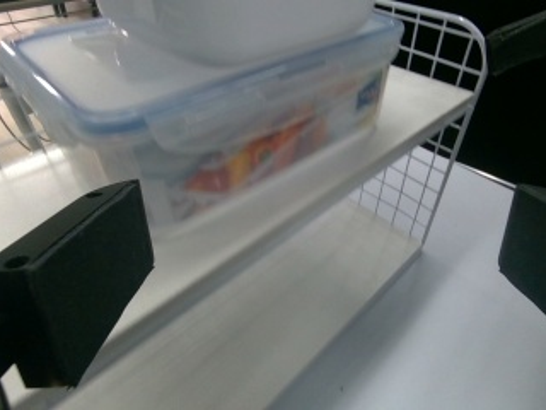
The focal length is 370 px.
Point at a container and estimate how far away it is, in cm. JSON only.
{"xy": [226, 31], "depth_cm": 15.3}
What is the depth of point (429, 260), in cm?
43.3
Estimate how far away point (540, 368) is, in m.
0.343
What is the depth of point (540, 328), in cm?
37.3
